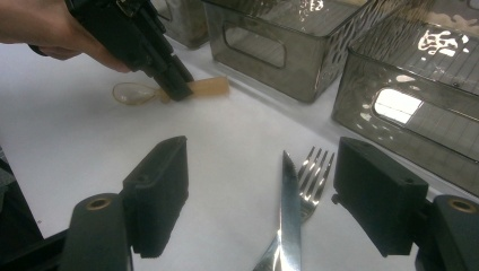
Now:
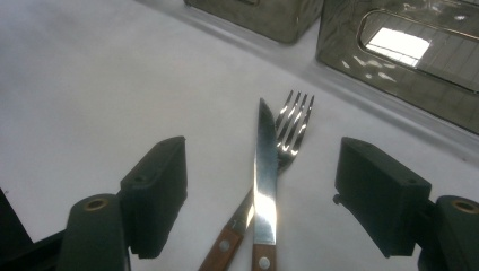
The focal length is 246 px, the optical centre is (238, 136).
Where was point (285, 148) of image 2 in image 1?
[306, 197]
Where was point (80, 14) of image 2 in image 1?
hidden
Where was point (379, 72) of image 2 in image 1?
[389, 136]
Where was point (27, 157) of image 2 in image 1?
[61, 190]
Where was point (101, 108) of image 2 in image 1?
[134, 148]
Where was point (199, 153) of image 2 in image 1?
[227, 197]
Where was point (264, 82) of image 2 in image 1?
[286, 136]
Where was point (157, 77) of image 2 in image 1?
[187, 123]
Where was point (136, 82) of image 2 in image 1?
[167, 127]
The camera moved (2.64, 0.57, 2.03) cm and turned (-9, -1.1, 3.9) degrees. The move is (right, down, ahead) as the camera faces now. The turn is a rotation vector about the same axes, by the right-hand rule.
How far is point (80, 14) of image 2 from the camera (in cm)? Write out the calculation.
In image 1: hidden, so can't triangulate
Estimated depth ≈ 30.0 cm
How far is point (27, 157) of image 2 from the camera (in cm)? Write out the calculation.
In image 1: (61, 190)
Lens distortion: small
With the camera's turn undone = (61, 190) rotated by (9, 1.1, -3.9) degrees = (75, 161)
Disparity in x = 75 − 27 = 48 px
Pixels from centre = 75 − 238 = -163 px
Depth = (focal length × move right − pixels from centre × move ahead) ÷ disparity = (246 × 2.64 − (-163) × 2.03) ÷ 48 = (649.44 − (-330.89)) ÷ 48 = 980.33 ÷ 48 = 20.4 cm
